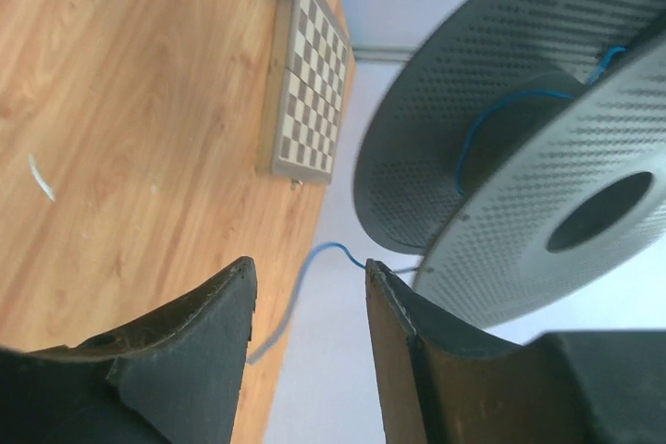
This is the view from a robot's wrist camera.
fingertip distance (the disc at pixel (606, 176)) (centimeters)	12.1
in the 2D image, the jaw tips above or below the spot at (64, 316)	above
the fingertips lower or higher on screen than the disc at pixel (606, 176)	lower
